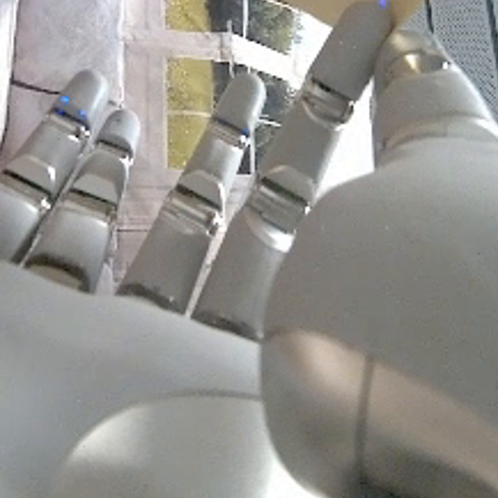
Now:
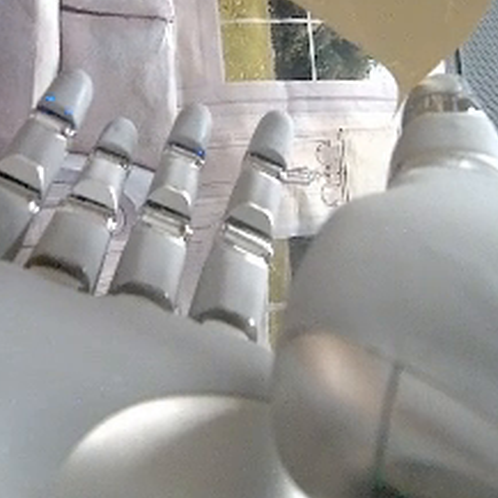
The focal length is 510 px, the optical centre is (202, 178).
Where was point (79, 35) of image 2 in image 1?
[27, 109]
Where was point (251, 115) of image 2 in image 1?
hidden
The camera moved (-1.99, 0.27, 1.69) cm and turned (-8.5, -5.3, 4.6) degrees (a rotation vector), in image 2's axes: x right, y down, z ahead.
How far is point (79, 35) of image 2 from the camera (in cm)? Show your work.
Same point in image 1: (27, 109)
Lens distortion: small, but non-square pixels can throw off triangulation
Estimated depth ~ 60.3 cm
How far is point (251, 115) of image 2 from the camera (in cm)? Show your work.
Same point in image 1: hidden, so can't triangulate
Estimated depth ~ 65.6 cm
